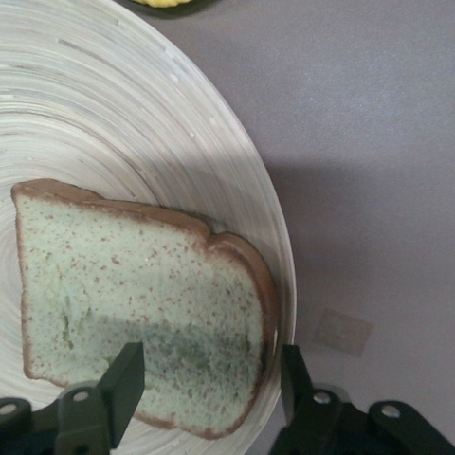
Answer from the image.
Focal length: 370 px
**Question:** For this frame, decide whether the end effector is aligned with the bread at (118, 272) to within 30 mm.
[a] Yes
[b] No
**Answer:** [b]

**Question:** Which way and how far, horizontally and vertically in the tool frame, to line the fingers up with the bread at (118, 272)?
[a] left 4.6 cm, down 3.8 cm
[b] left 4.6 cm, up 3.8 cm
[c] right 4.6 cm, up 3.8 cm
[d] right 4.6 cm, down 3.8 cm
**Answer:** [b]

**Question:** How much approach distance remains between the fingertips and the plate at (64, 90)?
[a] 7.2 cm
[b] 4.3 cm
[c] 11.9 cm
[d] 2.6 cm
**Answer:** [d]

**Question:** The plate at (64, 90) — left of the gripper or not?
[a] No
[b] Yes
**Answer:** [b]

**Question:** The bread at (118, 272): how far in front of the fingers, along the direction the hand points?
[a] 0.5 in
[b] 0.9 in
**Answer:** [a]

